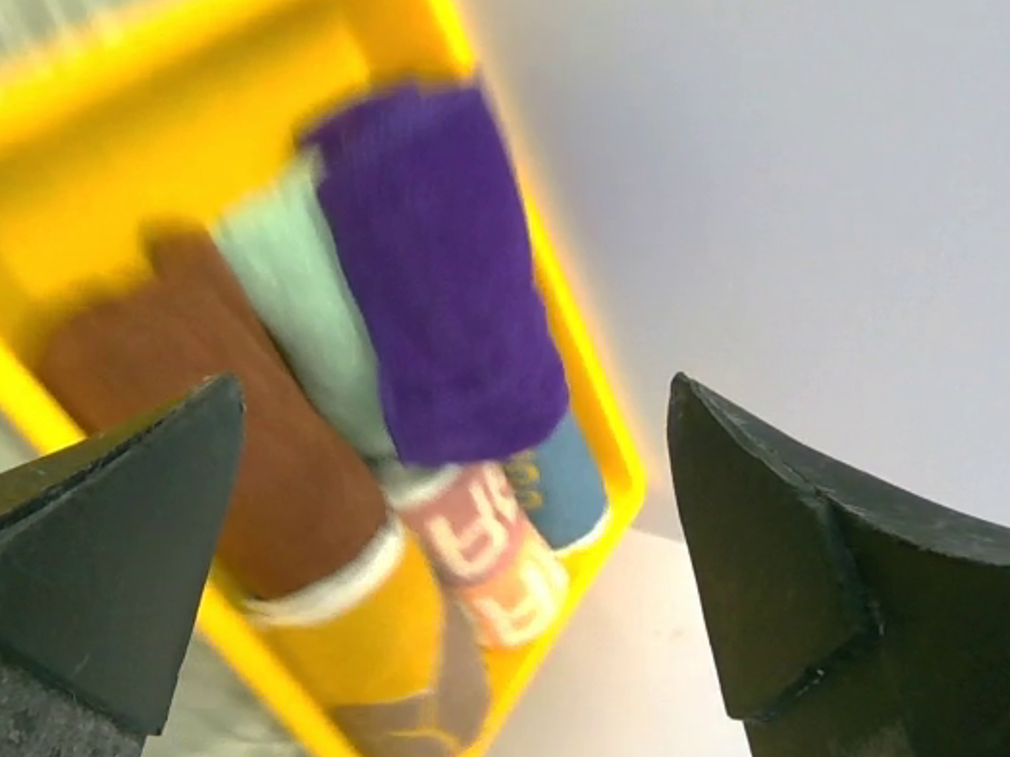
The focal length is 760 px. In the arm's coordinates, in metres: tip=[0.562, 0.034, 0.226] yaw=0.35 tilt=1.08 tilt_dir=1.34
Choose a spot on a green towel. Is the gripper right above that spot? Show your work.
Green towel: pixel (276, 243)
Spot straight below the gripper: (141, 342)
Error right in the image ≈ 0.057 m
Error up in the image ≈ 0.034 m
Image right, in the arm's axes = (cos(yaw), sin(yaw)) = (cos(0.35), sin(0.35)) = (0.939, 0.343)
Image up, in the arm's axes = (-sin(yaw), cos(yaw)) = (-0.343, 0.939)
Move = error right × image right + error up × image up = 0.057 × (0.939, 0.343) + 0.034 × (-0.343, 0.939) = (0.042, 0.051) m
Goal = tip + move = (0.562, 0.034) + (0.042, 0.051) = (0.604, 0.085) m
Length of the move = √(0.042² + 0.051²) = 0.066 m
Lined up (within 0.02 m)? 0.066 ≥ 0.02, so no
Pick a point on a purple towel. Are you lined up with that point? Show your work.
Purple towel: pixel (417, 195)
Spot straight below the gripper: (141, 342)
Error right in the image ≈ 0.086 m
Error up in the image ≈ 0.052 m
Image right, in the arm's axes = (cos(yaw), sin(yaw)) = (cos(0.35), sin(0.35)) = (0.939, 0.343)
Image up, in the arm's axes = (-sin(yaw), cos(yaw)) = (-0.343, 0.939)
Move = error right × image right + error up × image up = 0.086 × (0.939, 0.343) + 0.052 × (-0.343, 0.939) = (0.063, 0.078) m
Goal = tip + move = (0.562, 0.034) + (0.063, 0.078) = (0.625, 0.112) m
Length of the move = √(0.063² + 0.078²) = 0.100 m
Lined up (within 0.02 m)? 0.100 ≥ 0.02, so no
